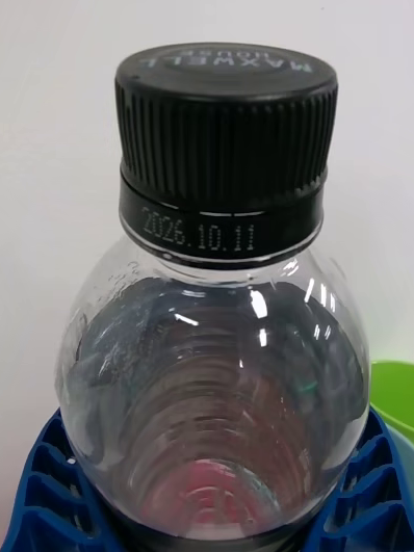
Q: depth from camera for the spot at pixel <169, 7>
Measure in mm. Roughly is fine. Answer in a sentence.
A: The image puts the spot at pixel <169, 7> at a depth of 334 millimetres.
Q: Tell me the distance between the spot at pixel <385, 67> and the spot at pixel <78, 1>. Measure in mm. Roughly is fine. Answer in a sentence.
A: As the crow flies, the spot at pixel <385, 67> to the spot at pixel <78, 1> is 297 millimetres.
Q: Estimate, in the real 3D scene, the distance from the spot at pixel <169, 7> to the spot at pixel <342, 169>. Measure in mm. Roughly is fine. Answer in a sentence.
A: The segment joining the spot at pixel <169, 7> and the spot at pixel <342, 169> has a length of 221 millimetres.
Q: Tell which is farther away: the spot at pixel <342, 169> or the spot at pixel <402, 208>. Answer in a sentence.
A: Of the spot at pixel <342, 169> and the spot at pixel <402, 208>, the one sitting further away is the spot at pixel <402, 208>.
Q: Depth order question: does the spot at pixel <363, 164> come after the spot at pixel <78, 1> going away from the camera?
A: Yes.
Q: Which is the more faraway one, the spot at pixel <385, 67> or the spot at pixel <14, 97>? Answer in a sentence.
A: Depth comparison of the spot at pixel <385, 67> and the spot at pixel <14, 97>: the farther is the spot at pixel <385, 67>.
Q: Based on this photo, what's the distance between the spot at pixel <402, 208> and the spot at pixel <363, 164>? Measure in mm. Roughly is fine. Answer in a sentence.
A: The distance of the spot at pixel <402, 208> from the spot at pixel <363, 164> is about 92 millimetres.
